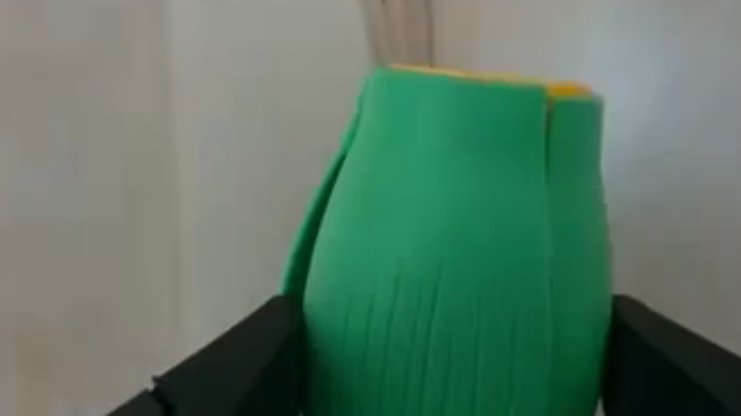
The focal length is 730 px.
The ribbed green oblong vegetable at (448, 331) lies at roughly 9.4 centimetres from the camera.
